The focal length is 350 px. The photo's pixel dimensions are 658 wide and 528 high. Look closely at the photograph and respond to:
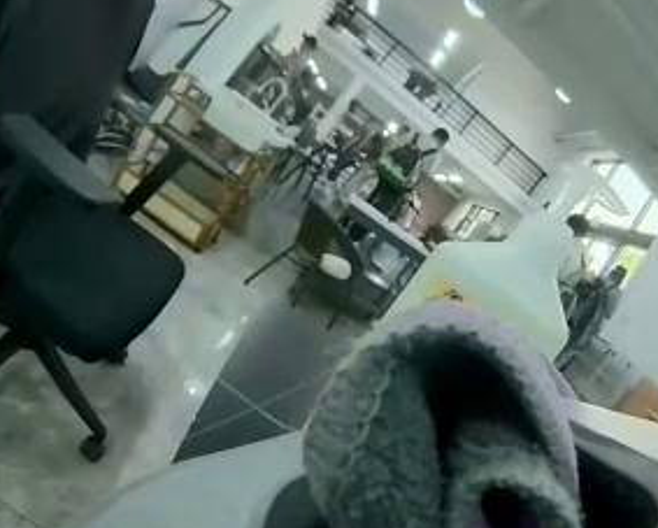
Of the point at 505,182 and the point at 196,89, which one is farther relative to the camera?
the point at 505,182

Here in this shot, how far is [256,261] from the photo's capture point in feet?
8.756

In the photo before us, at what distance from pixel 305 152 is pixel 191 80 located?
187.9 cm

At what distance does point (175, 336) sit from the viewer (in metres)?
1.608

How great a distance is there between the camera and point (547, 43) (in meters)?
2.189

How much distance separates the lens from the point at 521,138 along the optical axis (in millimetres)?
4233

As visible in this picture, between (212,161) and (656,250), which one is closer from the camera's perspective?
(212,161)

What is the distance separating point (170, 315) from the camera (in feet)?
5.564

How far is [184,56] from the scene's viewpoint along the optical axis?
9.578 ft

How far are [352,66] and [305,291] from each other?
3949mm

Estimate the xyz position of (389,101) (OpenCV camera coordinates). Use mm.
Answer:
(741, -2314, 4708)

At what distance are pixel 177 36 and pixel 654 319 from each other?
618.1 centimetres

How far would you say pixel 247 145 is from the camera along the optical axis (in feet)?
6.800

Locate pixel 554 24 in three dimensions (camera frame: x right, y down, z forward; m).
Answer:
(1.692, -2.016, 2.076)

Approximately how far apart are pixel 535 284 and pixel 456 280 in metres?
0.048

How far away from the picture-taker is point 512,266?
187 mm

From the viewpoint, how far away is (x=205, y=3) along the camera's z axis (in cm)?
280.6

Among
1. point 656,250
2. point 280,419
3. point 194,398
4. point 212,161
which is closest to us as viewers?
point 280,419

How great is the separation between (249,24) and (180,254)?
1663 millimetres

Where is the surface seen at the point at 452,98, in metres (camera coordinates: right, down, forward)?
(1.515, -2.221, 4.185)

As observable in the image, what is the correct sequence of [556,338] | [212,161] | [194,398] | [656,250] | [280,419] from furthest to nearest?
[656,250] > [194,398] > [212,161] > [280,419] > [556,338]

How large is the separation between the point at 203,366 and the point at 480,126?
430.5 cm

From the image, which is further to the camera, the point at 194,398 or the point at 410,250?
the point at 410,250
